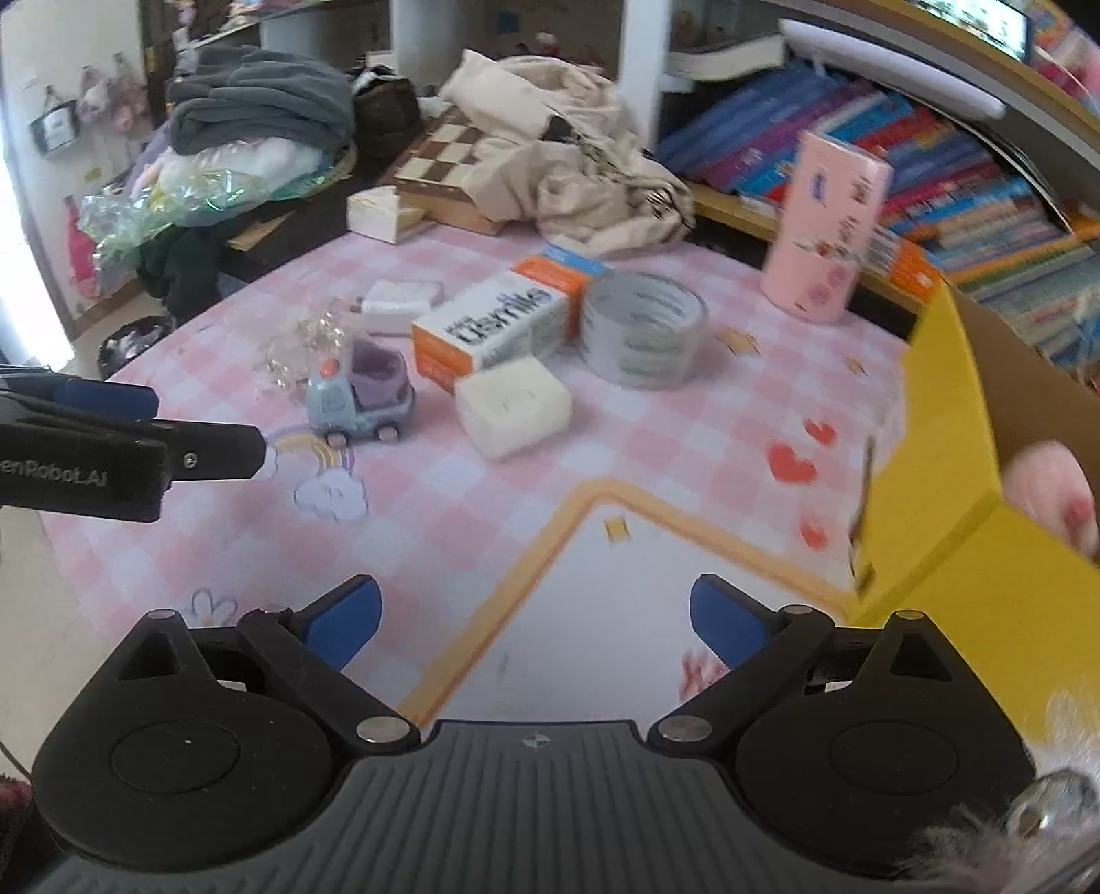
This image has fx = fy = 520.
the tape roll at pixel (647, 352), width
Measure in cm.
approx. 8 cm
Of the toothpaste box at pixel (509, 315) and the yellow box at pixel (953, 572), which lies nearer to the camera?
the yellow box
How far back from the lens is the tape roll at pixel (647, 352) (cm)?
approx. 30 cm
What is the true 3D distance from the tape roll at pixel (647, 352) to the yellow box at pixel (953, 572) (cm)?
approx. 21 cm
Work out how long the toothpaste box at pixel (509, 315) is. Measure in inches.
approx. 4 in
